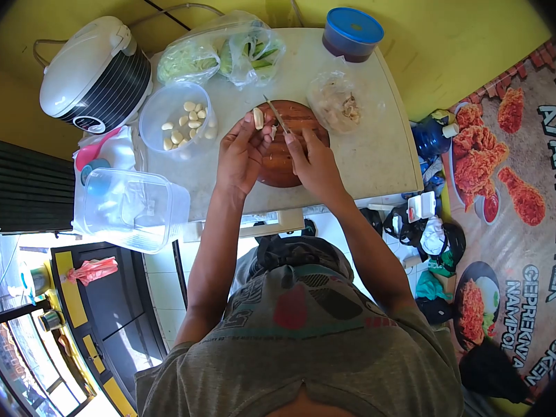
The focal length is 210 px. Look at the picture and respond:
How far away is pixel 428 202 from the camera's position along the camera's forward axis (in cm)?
124.0

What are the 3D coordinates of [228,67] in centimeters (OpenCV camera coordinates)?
(-10.4, -30.6, 37.9)

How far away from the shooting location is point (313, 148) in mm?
314

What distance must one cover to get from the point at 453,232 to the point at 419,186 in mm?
1140

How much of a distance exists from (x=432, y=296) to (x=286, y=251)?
1.446 meters

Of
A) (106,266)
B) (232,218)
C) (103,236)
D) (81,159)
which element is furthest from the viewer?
(106,266)

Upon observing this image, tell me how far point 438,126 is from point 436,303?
49.65 inches

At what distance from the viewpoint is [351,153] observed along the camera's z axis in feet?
1.457

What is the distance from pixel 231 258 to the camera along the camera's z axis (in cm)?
35.2

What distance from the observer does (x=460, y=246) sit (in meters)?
1.067

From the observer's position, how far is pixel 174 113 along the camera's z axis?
1.415 ft

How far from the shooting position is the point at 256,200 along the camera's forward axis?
0.437 metres

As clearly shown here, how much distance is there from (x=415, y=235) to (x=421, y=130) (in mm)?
720

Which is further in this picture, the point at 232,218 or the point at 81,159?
the point at 81,159

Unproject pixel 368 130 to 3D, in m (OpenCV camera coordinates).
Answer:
(0.210, -0.178, 0.439)

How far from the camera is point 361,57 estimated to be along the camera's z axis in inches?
16.51

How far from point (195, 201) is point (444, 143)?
151.6 centimetres

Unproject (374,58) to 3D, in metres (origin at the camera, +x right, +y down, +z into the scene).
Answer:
(0.280, -0.426, 0.451)

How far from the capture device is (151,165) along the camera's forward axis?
42.2 centimetres

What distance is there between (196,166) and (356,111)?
0.382 metres

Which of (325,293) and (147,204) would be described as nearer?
(325,293)

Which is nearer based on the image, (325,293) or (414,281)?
(325,293)

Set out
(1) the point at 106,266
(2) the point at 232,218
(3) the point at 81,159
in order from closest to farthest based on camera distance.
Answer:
(2) the point at 232,218, (3) the point at 81,159, (1) the point at 106,266
